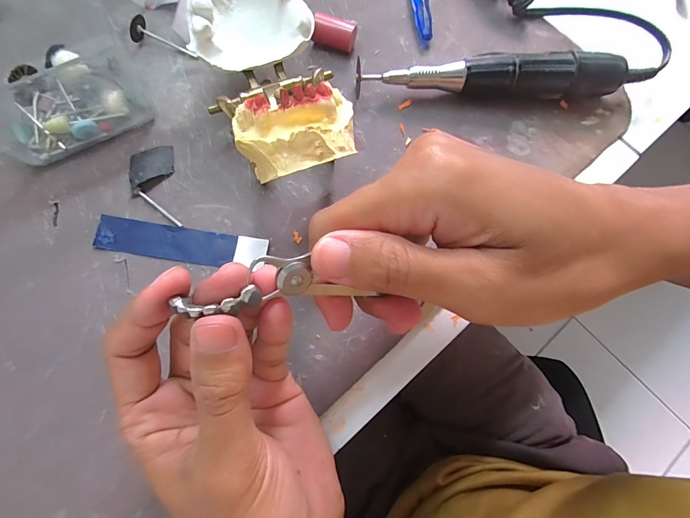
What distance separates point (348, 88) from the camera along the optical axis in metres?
0.247

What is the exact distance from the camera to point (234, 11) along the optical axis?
0.211 metres

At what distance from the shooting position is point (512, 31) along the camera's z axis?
0.272 meters

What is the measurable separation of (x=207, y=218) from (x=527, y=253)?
178 millimetres

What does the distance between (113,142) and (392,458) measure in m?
0.418

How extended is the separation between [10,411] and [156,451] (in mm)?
114

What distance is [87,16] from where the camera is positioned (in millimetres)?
251

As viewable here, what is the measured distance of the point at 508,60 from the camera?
0.752 ft

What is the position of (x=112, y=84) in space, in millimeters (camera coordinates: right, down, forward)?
(-158, -119, 234)

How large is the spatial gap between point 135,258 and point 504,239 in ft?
0.651

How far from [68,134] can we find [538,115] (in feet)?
1.012

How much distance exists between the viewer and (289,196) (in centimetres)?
22.3

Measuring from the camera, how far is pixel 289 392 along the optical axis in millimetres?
168

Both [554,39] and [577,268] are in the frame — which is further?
[554,39]

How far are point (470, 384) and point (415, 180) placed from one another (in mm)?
356

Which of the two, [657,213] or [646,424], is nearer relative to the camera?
[657,213]

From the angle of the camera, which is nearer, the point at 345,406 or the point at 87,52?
the point at 345,406

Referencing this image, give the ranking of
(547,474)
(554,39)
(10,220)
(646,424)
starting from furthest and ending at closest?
(646,424)
(547,474)
(554,39)
(10,220)

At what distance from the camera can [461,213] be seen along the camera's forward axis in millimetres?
112

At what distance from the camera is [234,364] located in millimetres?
118

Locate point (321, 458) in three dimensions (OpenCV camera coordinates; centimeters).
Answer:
(-1.1, 9.3, 16.4)

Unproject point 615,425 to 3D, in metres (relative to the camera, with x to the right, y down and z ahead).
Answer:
(0.749, 0.463, 1.005)

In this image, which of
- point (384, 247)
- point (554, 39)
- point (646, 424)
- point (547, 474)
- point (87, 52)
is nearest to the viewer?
point (384, 247)
